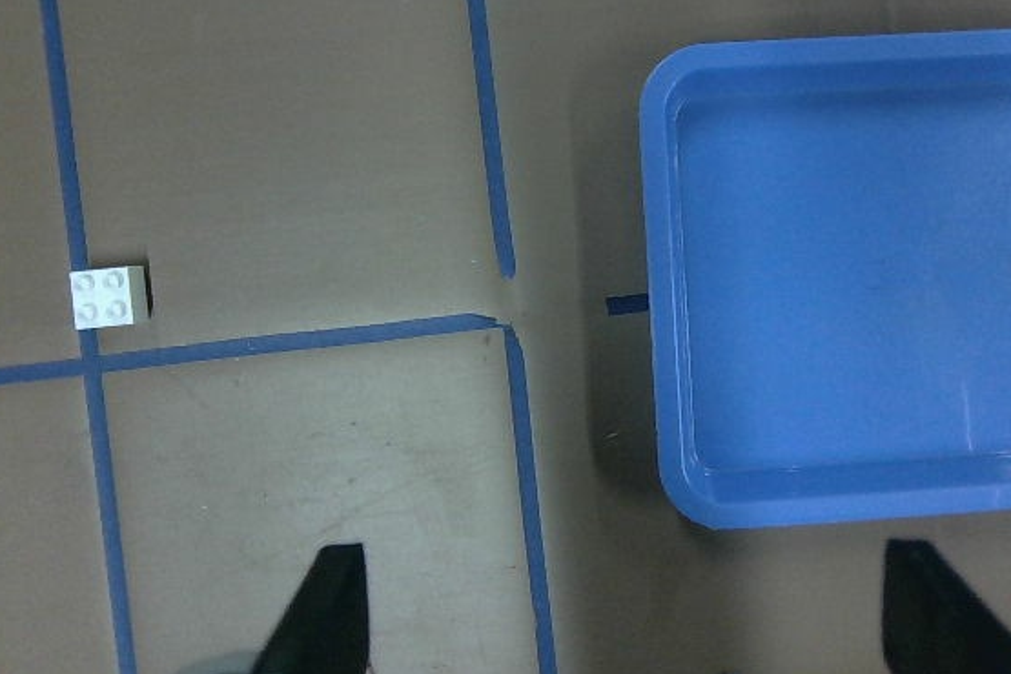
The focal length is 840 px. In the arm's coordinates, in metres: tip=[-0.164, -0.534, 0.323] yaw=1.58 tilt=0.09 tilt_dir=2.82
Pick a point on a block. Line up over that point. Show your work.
Block: pixel (108, 294)
Where the gripper would land: (569, 337)
Gap right in the picture ≈ -0.263 m
Gap up in the picture ≈ 0.029 m
Picture right, in the arm's axes = (cos(yaw), sin(yaw)) = (cos(1.58), sin(1.58)) = (-0.009, 1.000)
Picture up, in the arm's axes = (-sin(yaw), cos(yaw)) = (-1.000, -0.009)
Move = gap right × picture right + gap up × picture up = -0.263 × (-0.009, 1.000) + 0.029 × (-1.000, -0.009) = (-0.027, -0.263) m
Goal = tip + move = (-0.164, -0.534) + (-0.027, -0.263) = (-0.191, -0.797) m
Distance to move = √((-0.027)² + (-0.263)²) = 0.264 m
Lined up to begin with (within 0.02 m)? 0.264 ≥ 0.02, so no
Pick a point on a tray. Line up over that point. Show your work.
Tray: pixel (893, 217)
Where the gripper would land: (569, 337)
Gap right in the picture ≈ 0.190 m
Gap up in the picture ≈ 0.066 m
Picture right, in the arm's axes = (cos(yaw), sin(yaw)) = (cos(1.58), sin(1.58)) = (-0.009, 1.000)
Picture up, in the arm's axes = (-sin(yaw), cos(yaw)) = (-1.000, -0.009)
Move = gap right × picture right + gap up × picture up = 0.190 × (-0.009, 1.000) + 0.066 × (-1.000, -0.009) = (-0.068, 0.189) m
Goal = tip + move = (-0.164, -0.534) + (-0.068, 0.189) = (-0.232, -0.345) m
Distance to move = √((-0.068)² + 0.189²) = 0.201 m
Lined up to begin with (within 0.02 m)? 0.201 ≥ 0.02, so no
